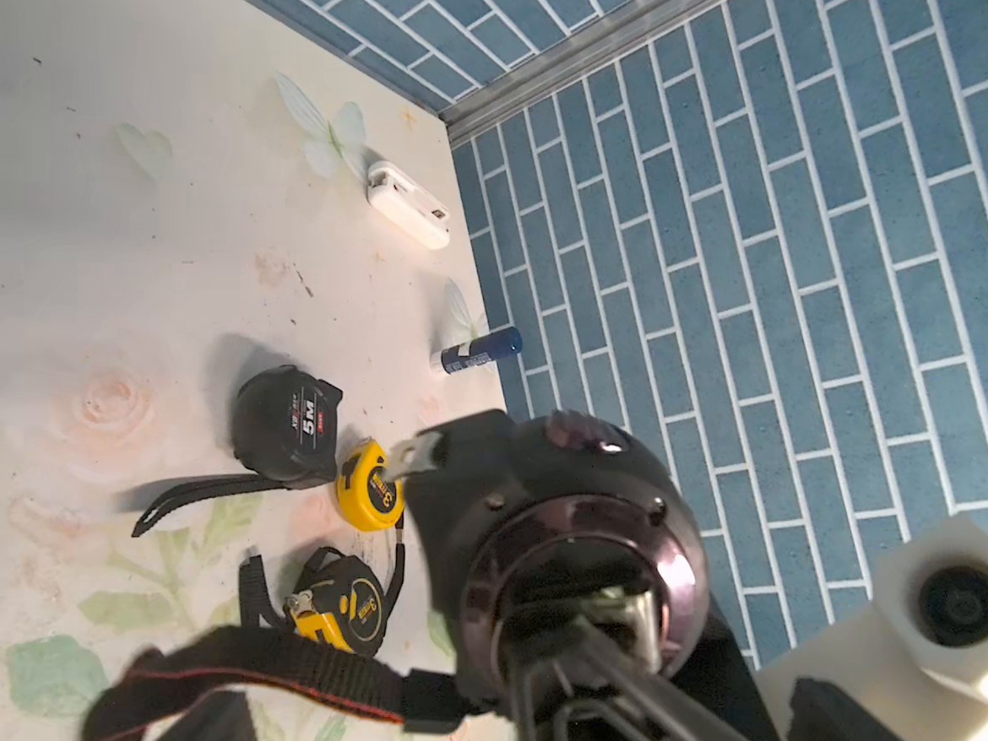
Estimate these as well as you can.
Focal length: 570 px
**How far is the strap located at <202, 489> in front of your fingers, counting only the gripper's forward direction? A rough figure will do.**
21 centimeters.

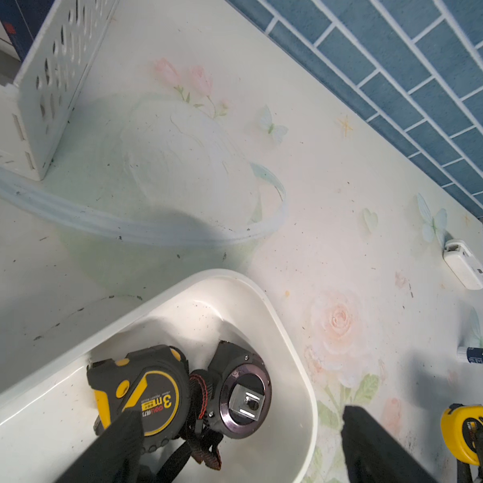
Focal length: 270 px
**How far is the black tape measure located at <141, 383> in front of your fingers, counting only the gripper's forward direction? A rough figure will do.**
7 centimeters.

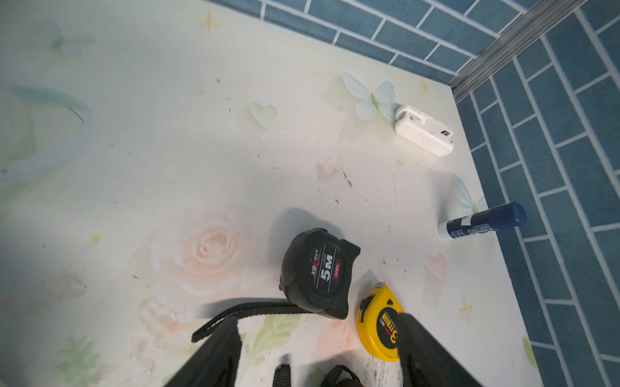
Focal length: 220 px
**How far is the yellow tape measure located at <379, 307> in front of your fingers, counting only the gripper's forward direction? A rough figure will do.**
9 centimeters.

